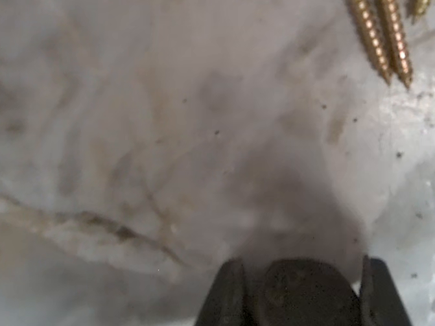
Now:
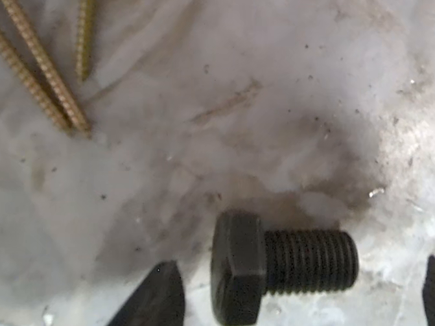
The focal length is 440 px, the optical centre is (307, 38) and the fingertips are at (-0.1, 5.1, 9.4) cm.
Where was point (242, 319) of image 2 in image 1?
out of view
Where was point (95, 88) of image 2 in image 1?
[422, 29]
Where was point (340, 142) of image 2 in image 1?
out of view
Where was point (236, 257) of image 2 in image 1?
out of view
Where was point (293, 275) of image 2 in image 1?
out of view
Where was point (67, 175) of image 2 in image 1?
[367, 127]
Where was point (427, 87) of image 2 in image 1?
out of view
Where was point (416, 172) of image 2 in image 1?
out of view
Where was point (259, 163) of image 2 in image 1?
out of view
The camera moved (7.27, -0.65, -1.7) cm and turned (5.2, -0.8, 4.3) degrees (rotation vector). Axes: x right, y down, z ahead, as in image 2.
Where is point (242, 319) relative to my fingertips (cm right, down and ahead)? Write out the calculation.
Match in image 1: out of view, so can't triangulate
Depth ≈ 9.5 cm
Right of the camera ≈ -1.4 cm
Down from the camera ≈ 5.7 cm
Offset = (right, down, depth) - fingertips = (-1.4, 5.7, 9.5) - (-0.1, 5.1, 9.4) = (-1.3, 0.6, 0.1) cm
Would the fingertips close on that exact spot? yes
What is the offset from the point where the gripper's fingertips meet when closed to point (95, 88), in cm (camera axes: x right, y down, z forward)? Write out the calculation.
Match in image 1: (422, 29)
Lens distortion: small
Without the rotation = (422, 29) rotated by (-5.2, 0.8, -4.3) degrees = (429, 60)
Shift in x = 429 - 95 = 334 px
Pixels from centre = 429 - 307 = 122 px
Depth = (focal length · move right - pixels from centre · move ahead) / shift = (440 · 7.27 - 122 · (-1.7)) / 334 = (3198.8 - (-207.4)) / 334 = 3406.2 / 334 = 10.2 cm
Right of the camera = (x - centre x) · depth / focal length = (95 - 307) · 10.2 / 440 = -4.9 cm
Down from the camera = (y - centre y) · depth / focal length = (88 - 38) · 10.2 / 440 = 1.2 cm
Offset = (right, down, depth) - fingertips = (-4.9, 1.2, 10.2) - (-0.1, 5.1, 9.4) = (-4.8, -3.9, 0.8) cm
Would the fingertips close on that exact spot? no
